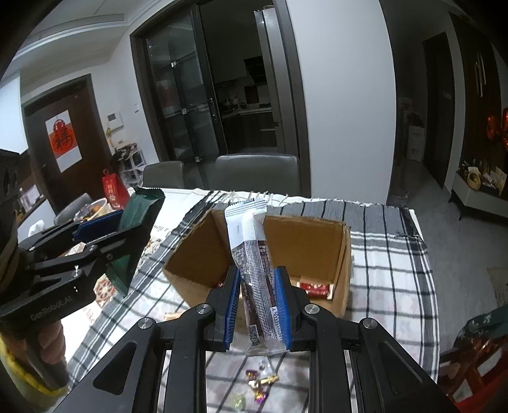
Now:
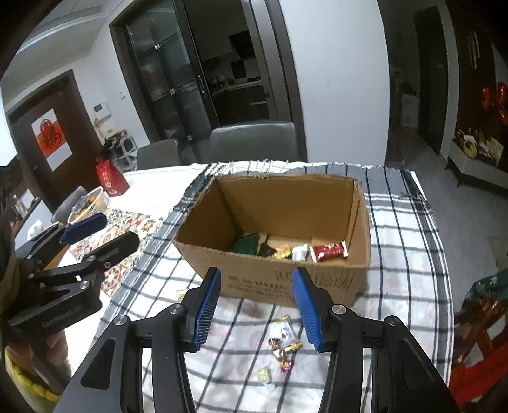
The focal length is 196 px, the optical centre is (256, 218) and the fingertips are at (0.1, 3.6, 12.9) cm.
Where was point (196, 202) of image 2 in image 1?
[191, 231]
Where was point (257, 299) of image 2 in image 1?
[240, 331]
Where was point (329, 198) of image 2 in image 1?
[318, 240]
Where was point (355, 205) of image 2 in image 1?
[342, 249]
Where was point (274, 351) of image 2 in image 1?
[251, 381]
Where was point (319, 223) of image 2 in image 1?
[307, 263]
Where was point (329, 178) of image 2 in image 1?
[319, 221]
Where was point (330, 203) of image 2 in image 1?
[319, 245]
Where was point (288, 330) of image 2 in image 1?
[266, 363]
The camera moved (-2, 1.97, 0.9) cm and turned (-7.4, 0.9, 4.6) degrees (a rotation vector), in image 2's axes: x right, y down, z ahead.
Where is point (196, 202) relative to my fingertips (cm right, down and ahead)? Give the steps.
Match in image 1: (191, 231)
Lens distortion: too large to triangulate
Depth: about 28.5 cm
Right of the camera: about -9.2 cm
Down from the camera: about -2.4 cm
Offset = (right, down, depth) - fingertips = (-9.2, -2.4, 28.5) - (0.1, 3.6, 12.9) = (-9.3, -6.0, 15.6) cm
Would closing now pinch that exact spot? no
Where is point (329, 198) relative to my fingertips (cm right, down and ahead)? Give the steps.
Match in image 1: (318, 240)
Lens distortion: too large to triangulate
Depth: about 28.9 cm
Right of the camera: about 11.2 cm
Down from the camera: about -3.2 cm
Offset = (right, down, depth) - fingertips = (11.2, -3.2, 28.9) - (0.1, 3.6, 12.9) = (11.1, -6.8, 16.0) cm
Would closing now pinch that exact spot? no
